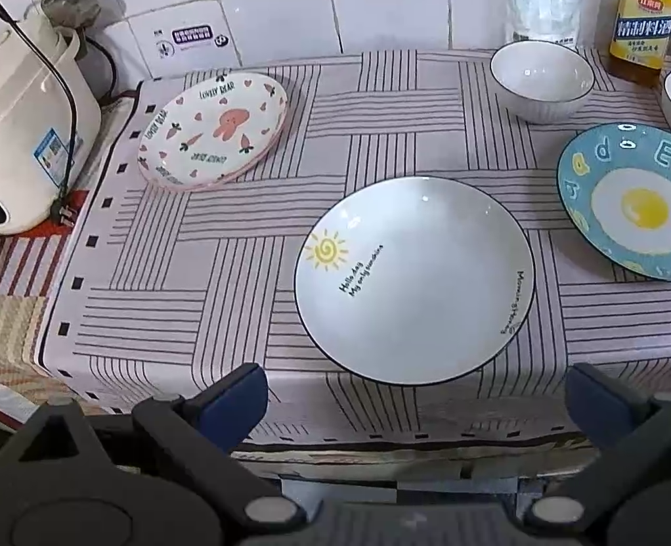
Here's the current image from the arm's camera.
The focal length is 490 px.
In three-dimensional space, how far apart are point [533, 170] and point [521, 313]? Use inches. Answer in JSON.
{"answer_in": 7.0}

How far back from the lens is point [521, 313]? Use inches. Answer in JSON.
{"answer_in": 14.0}

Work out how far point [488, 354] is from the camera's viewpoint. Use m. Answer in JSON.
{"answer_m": 0.345}

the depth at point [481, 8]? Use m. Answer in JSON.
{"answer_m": 0.534}

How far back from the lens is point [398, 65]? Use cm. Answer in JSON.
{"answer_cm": 58.2}

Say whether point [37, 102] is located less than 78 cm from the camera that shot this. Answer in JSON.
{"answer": true}

